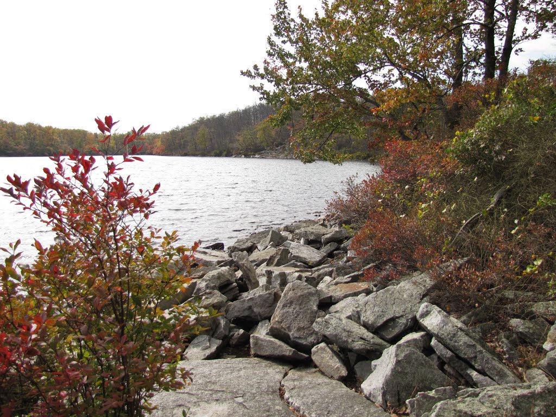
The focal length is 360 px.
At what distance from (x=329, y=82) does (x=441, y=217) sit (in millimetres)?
9718

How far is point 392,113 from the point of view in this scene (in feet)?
45.6

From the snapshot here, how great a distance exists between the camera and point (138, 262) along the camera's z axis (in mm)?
2674

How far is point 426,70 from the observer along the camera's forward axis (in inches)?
509

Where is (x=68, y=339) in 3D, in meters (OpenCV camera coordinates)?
(-1.29, 0.81, 2.20)

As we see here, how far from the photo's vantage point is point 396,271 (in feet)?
17.9

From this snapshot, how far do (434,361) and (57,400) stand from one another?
3.31m

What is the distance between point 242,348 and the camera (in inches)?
197

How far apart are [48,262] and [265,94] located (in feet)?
45.8

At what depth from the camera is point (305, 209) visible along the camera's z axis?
21266 millimetres

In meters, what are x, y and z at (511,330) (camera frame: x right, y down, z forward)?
(2.52, 1.31, 3.85)

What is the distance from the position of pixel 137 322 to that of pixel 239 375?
5.38 ft

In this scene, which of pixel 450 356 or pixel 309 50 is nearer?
pixel 450 356

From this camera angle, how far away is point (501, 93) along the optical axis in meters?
8.63

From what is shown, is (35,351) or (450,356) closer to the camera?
(35,351)

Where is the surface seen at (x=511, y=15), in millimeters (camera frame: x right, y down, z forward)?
(6988, -5784, 10703)

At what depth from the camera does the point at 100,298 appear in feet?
6.89

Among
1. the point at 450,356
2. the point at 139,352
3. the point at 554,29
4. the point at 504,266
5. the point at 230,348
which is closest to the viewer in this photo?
the point at 139,352

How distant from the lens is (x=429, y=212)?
6.29 m

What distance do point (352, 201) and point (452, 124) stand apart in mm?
4458

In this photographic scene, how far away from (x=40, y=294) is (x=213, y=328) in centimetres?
328

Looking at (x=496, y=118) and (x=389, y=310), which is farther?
(x=496, y=118)

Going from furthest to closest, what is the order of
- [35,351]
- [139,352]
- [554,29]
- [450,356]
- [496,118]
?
[554,29], [496,118], [450,356], [139,352], [35,351]
